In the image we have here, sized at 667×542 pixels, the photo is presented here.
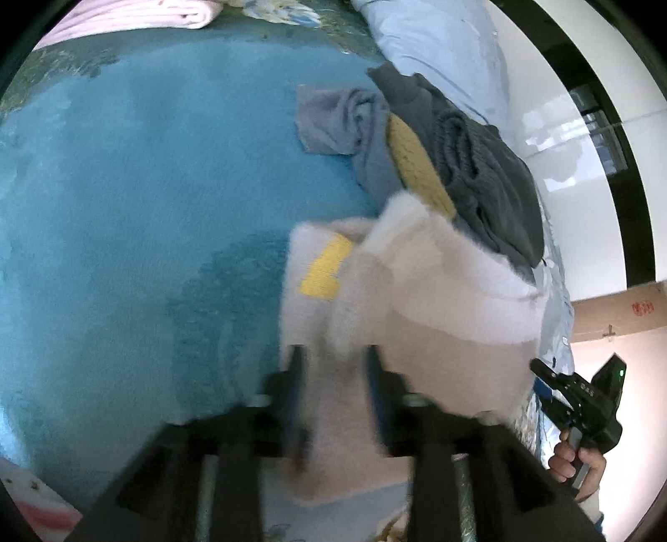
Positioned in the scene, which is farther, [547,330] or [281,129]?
[547,330]

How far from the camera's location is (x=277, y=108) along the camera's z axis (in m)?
0.216

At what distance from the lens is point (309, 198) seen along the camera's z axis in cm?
21.5

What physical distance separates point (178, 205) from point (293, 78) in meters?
0.209

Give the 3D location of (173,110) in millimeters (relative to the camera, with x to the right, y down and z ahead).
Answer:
(-135, -141, 156)

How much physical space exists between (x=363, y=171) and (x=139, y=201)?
7.25 inches

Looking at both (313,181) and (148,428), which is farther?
(313,181)

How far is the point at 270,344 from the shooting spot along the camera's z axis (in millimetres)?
168

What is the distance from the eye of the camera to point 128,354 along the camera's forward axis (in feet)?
0.367

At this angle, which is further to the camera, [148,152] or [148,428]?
[148,152]

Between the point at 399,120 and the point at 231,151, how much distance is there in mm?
162

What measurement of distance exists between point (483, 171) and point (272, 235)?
9.46 inches

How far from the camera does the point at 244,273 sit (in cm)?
17.0

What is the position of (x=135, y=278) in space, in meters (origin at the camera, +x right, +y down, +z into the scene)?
(-0.123, 0.002, 0.126)

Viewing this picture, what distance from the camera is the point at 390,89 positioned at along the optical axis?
0.225 meters

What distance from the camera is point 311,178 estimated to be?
0.221 metres

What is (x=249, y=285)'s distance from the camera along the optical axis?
0.560 feet

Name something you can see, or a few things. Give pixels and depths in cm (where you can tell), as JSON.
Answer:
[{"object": "blue blanket", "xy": [146, 208], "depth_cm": 13.7}, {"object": "fuzzy white sweater", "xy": [417, 300]}, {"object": "yellow knit", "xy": [413, 163], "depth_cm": 21.8}]
